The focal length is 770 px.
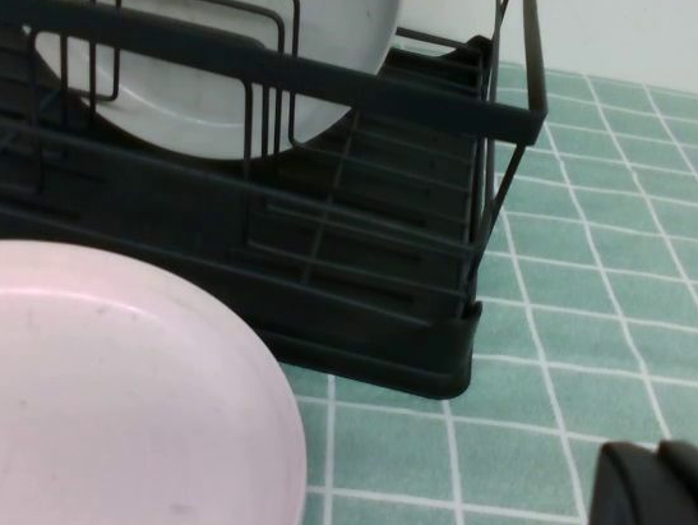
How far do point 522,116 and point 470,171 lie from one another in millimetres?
176

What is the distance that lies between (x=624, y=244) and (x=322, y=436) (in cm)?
22.2

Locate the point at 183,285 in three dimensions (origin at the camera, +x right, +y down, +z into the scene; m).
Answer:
(-0.069, 0.010, 0.318)

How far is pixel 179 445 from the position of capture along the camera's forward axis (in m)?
0.28

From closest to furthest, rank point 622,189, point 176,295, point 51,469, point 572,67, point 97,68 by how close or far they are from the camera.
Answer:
point 51,469 → point 176,295 → point 97,68 → point 622,189 → point 572,67

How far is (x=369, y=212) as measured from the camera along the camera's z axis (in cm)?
39.6

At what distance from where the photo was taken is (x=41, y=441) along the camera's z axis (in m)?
0.27

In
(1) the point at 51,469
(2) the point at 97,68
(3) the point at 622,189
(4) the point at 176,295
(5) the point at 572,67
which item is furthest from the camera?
(5) the point at 572,67

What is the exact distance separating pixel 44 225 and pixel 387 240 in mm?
157

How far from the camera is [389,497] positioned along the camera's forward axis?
0.28m

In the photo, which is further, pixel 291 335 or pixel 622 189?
pixel 622 189

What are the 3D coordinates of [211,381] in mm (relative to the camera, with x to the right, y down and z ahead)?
(-53, 46, 297)

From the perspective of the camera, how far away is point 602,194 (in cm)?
46.1

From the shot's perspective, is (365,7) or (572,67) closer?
(365,7)

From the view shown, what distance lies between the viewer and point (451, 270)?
37.0 centimetres

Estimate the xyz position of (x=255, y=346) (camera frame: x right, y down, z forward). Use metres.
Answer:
(-0.036, 0.033, 0.300)

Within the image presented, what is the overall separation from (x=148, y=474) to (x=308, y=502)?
0.188 ft

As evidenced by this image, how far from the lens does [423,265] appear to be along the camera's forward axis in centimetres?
36.9

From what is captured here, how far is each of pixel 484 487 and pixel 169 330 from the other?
0.14m

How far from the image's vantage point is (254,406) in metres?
0.29

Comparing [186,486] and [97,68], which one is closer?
[186,486]

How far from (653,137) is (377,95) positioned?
324 mm

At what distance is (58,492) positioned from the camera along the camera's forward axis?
10.18 inches
